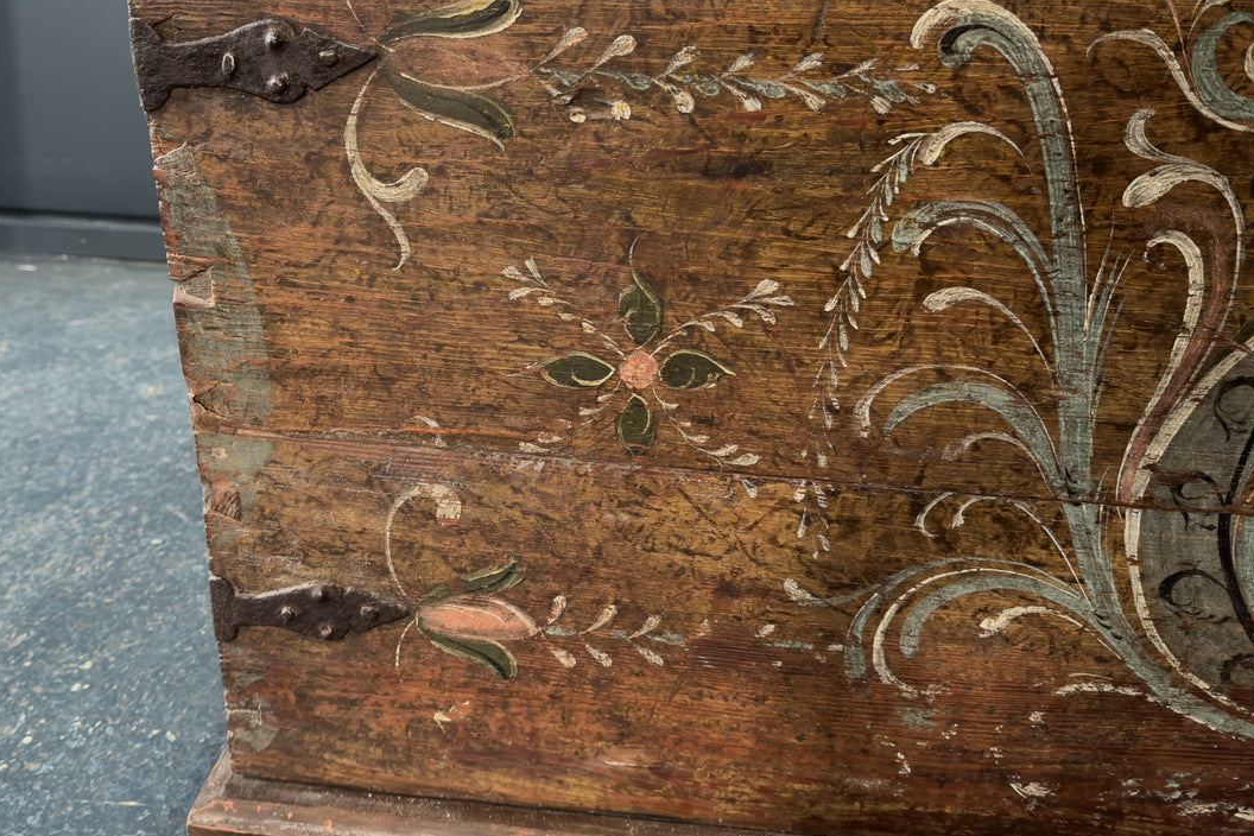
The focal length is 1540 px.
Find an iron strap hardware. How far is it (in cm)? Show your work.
Position in the image: (242, 62)
Opposite edges: (135, 65), (378, 52)
Size in the image = sqrt((378 - 135)**2 + (65 - 52)**2) = 243 px
Real size ~ 12.0 cm
Depth = focal length * real size / size in the image = 1540 * 12.0 / 243 = 76.0 cm
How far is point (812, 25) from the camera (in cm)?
73.1
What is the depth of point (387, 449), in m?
0.825
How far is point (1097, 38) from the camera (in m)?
0.717
